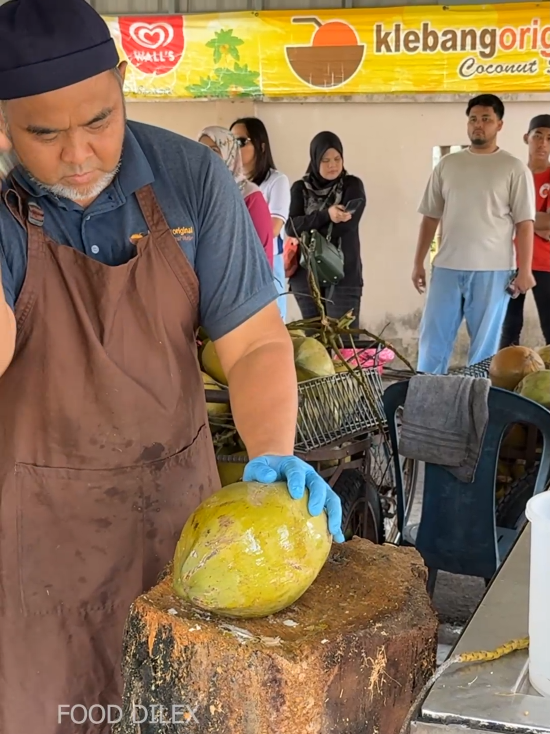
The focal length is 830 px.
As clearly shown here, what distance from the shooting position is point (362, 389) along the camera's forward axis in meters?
2.69

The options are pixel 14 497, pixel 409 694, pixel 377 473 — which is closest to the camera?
pixel 409 694

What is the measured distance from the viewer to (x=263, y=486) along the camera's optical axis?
1.27 m

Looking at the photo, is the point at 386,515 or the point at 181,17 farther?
the point at 181,17

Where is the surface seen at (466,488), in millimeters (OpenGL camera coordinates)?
(616, -392, -2674)

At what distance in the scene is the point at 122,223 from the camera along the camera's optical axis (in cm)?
161

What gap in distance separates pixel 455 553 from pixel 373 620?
1.57 metres

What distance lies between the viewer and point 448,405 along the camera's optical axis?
2648 millimetres

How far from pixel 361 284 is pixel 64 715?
473 cm

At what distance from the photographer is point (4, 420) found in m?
1.59

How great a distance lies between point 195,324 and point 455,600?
2.07 metres

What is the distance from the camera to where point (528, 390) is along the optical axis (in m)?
2.89

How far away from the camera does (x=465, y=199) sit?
4.97 meters

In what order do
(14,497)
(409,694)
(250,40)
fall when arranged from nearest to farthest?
1. (409,694)
2. (14,497)
3. (250,40)

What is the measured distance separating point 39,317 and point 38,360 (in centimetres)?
8

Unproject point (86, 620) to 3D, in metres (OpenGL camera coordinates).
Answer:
(-0.37, -0.50, -1.63)

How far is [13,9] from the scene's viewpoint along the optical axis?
1.45 m

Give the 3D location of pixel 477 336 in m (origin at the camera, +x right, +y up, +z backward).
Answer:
(1.23, 0.19, -5.04)

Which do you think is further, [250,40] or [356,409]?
[250,40]

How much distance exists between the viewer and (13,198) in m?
1.55

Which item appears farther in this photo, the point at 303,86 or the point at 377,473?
the point at 303,86

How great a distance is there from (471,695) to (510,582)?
32cm

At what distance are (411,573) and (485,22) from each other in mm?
5497
